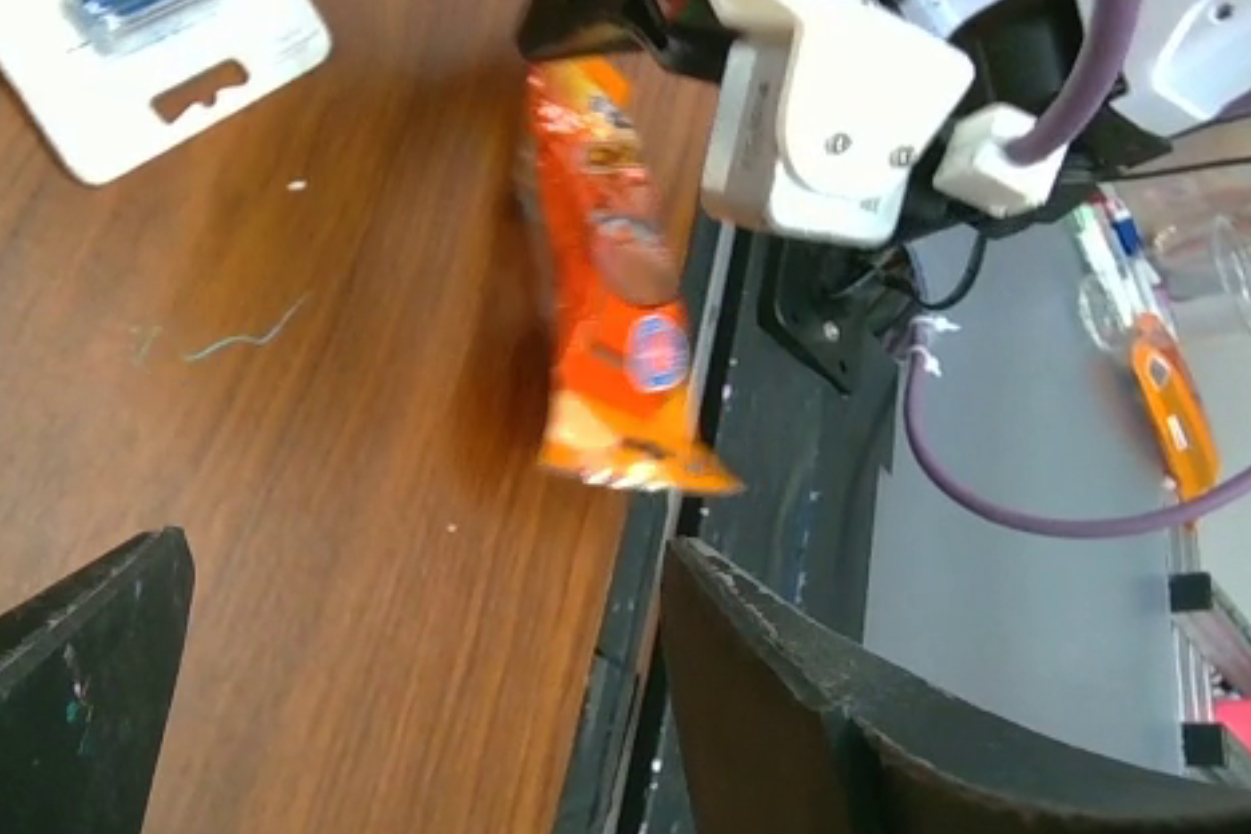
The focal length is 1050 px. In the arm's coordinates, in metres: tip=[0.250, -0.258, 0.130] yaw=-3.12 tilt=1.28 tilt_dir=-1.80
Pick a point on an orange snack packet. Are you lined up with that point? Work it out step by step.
Orange snack packet: pixel (618, 421)
Where the gripper would land, going straight down: (96, 635)
Error right in the image ≈ 0.146 m
Error up in the image ≈ 0.074 m
Image right, in the arm's axes = (cos(yaw), sin(yaw)) = (cos(-3.12), sin(-3.12)) = (-1.000, -0.022)
Image up, in the arm's axes = (-sin(yaw), cos(yaw)) = (0.022, -1.000)
Move = error right × image right + error up × image up = 0.146 × (-1.000, -0.022) + 0.074 × (0.022, -1.000) = (-0.144, -0.077) m
New position = tip + move = (0.250, -0.258) + (-0.144, -0.077) = (0.106, -0.335) m
Length of the move = √((-0.144)² + (-0.077)²) = 0.163 m
Lined up (within 0.02 m)? 0.163 ≥ 0.02, so no
